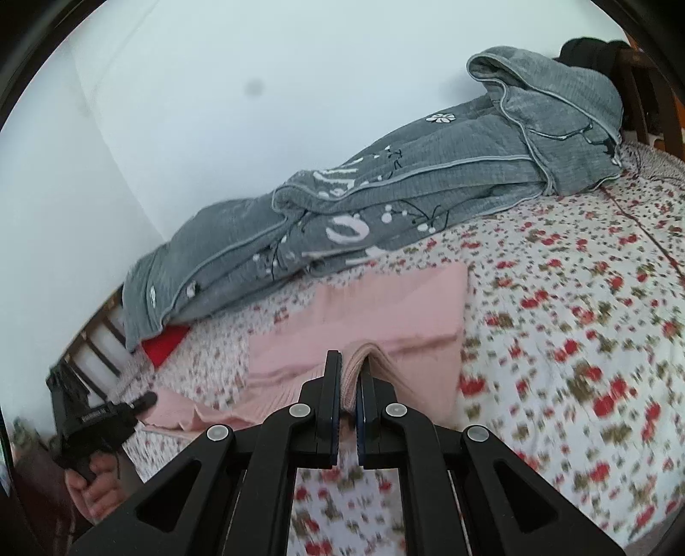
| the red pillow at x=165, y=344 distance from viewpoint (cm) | 83.7 |
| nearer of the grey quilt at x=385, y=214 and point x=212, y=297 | grey quilt at x=385, y=214 |
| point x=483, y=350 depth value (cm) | 25.8 |
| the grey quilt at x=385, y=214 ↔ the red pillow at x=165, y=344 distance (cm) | 92.3 |
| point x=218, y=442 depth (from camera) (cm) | 6.0 |
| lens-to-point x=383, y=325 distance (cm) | 36.0 |
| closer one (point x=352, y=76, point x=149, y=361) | point x=352, y=76 |
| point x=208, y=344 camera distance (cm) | 70.6 |
